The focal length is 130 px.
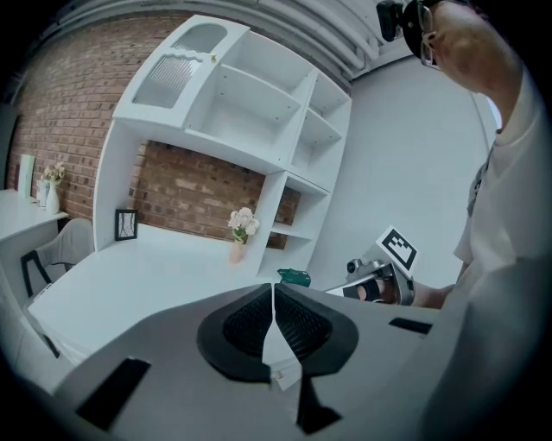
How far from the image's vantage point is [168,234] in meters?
0.555

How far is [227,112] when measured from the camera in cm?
54.2

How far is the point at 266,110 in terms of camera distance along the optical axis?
1.813 ft

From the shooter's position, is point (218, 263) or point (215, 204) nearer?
point (218, 263)

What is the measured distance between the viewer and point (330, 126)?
0.550 metres

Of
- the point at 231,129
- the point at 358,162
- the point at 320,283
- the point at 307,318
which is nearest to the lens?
the point at 307,318

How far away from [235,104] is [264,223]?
65.5 cm

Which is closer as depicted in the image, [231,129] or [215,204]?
[231,129]

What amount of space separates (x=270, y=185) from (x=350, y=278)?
0.523 m

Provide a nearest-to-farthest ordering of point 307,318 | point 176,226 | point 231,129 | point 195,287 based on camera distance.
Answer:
point 307,318
point 195,287
point 231,129
point 176,226

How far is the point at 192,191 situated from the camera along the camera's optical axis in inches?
24.79

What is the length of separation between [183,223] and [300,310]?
78.6cm

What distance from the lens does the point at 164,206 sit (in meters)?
0.579

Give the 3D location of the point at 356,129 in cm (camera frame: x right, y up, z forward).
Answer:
(69.3, 78.7, 88.3)

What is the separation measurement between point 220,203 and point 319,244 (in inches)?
32.63

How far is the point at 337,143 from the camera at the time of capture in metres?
0.637

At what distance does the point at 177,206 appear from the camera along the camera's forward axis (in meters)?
0.612

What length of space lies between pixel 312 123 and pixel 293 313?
2.529 feet

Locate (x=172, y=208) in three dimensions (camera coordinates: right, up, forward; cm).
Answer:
(-56.8, 6.6, 60.1)

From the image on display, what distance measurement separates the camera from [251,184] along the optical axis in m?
0.766

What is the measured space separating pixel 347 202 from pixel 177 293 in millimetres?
1099

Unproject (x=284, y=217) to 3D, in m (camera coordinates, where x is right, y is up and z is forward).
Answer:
(0.060, 0.018, 0.911)

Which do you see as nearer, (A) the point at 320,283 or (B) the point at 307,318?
(B) the point at 307,318
